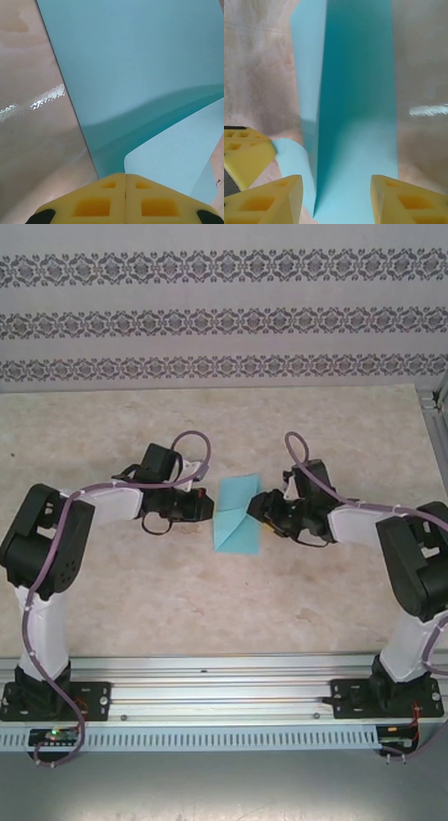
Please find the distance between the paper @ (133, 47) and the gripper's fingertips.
79 millimeters
